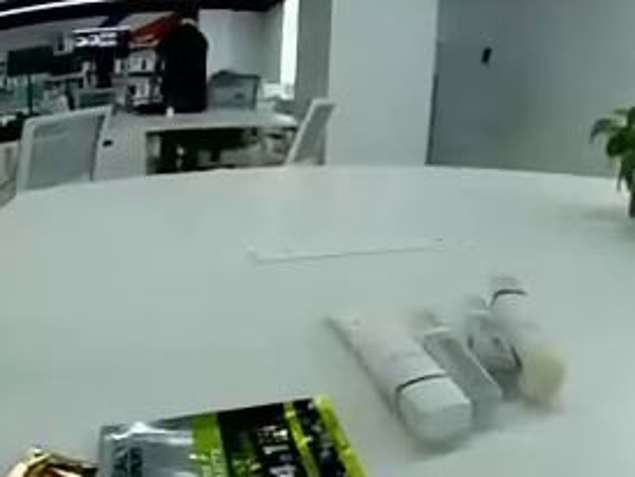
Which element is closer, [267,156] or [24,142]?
[24,142]

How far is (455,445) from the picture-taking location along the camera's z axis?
29.4 cm

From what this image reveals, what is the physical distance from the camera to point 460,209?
0.890 metres

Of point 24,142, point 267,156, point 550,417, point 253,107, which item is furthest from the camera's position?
point 253,107

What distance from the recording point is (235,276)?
55.1 cm

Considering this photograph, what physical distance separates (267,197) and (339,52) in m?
2.358

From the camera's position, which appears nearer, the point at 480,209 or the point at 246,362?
the point at 246,362

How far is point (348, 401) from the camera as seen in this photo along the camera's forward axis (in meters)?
0.338

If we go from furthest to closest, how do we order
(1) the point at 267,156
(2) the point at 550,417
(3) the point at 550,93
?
1. (1) the point at 267,156
2. (3) the point at 550,93
3. (2) the point at 550,417

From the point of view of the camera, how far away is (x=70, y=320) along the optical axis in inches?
17.24

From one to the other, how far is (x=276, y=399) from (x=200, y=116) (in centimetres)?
276.2

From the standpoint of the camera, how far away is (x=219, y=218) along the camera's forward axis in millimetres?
762

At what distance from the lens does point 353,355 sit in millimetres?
399

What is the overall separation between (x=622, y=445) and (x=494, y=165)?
344.9 cm

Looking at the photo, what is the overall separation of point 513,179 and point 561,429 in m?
1.041

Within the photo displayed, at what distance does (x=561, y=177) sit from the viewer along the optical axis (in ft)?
4.588

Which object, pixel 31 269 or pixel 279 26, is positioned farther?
pixel 279 26

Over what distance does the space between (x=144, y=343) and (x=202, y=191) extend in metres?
0.577

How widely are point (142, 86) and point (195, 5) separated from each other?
266.3 centimetres

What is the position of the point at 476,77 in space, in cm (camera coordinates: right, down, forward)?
(121.5, -128.4, 356.3)

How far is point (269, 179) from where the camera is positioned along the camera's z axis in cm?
105.6

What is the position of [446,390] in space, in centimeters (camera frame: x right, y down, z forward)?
(8.6, 9.9, 30.7)

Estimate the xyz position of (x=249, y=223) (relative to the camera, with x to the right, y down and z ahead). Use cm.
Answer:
(-10.4, -2.4, 74.7)
